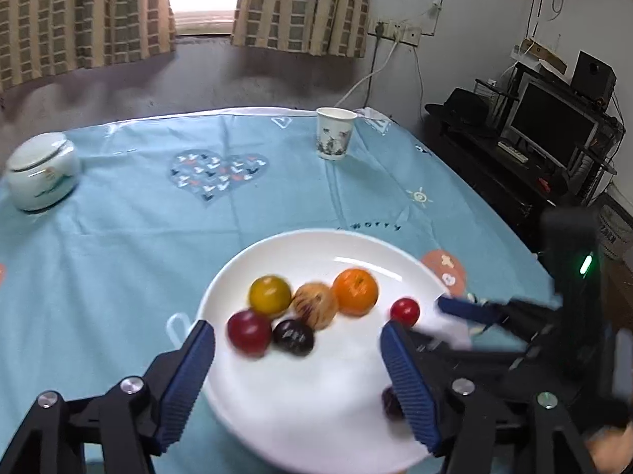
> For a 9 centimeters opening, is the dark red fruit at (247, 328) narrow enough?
Yes
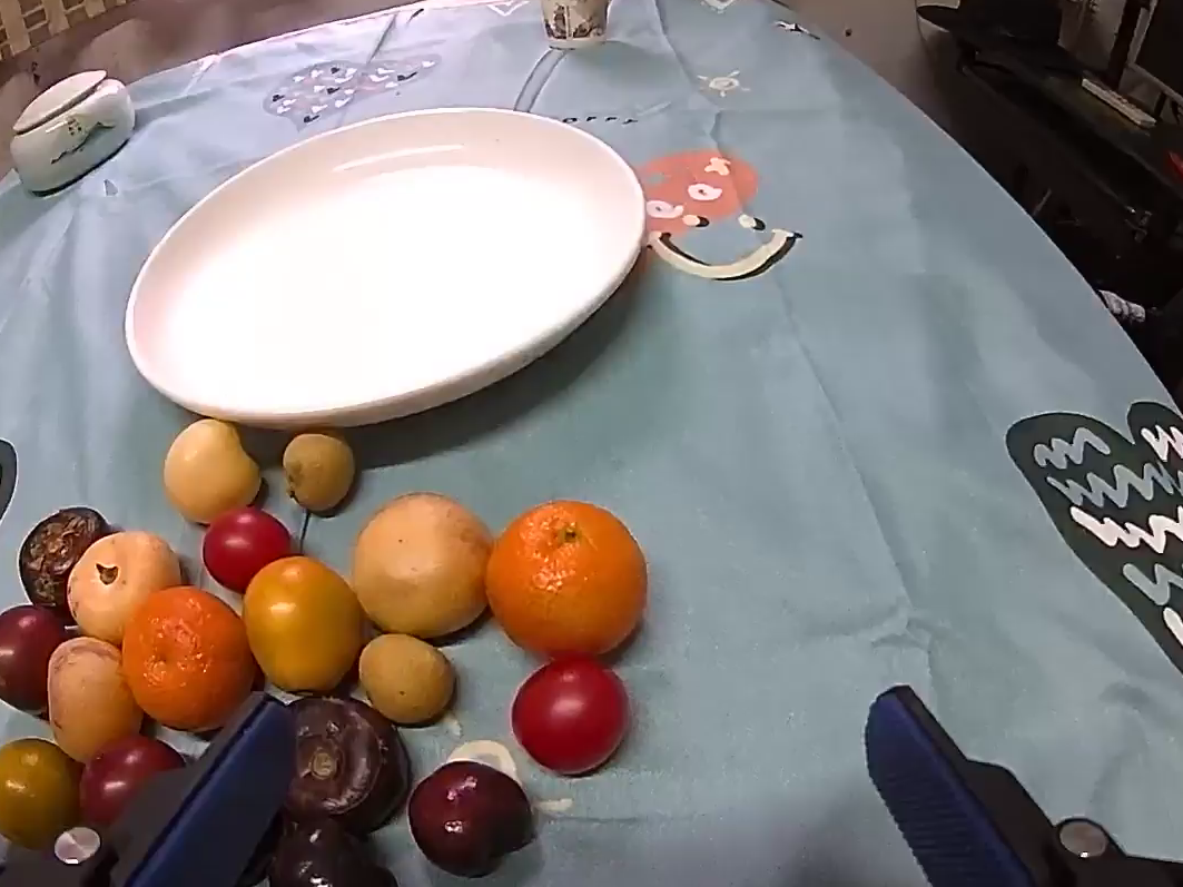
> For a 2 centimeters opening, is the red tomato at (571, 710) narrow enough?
No
